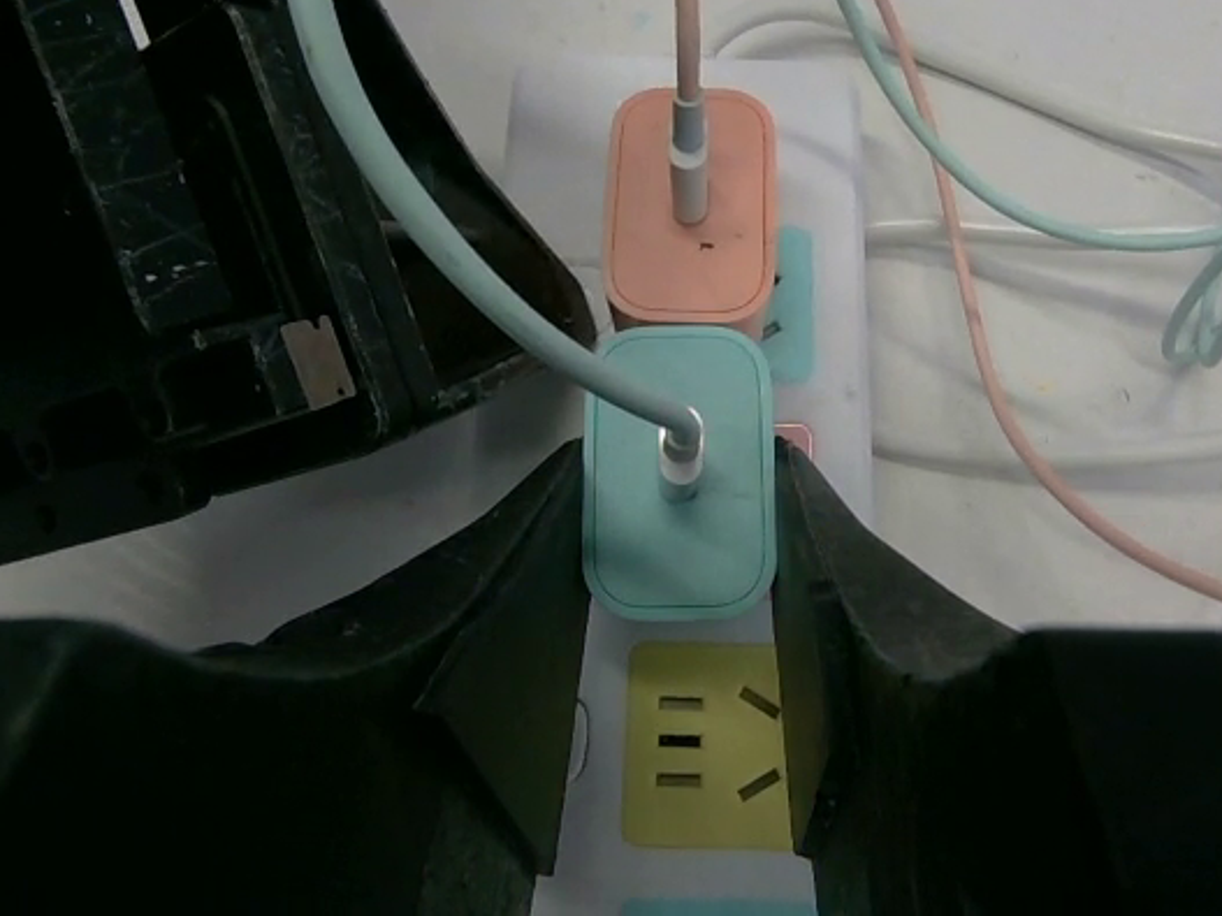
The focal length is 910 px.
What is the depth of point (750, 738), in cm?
16.0
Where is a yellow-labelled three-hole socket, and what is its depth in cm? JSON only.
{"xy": [703, 752], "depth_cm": 15.9}
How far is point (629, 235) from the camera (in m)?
0.135
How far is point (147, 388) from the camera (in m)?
0.088
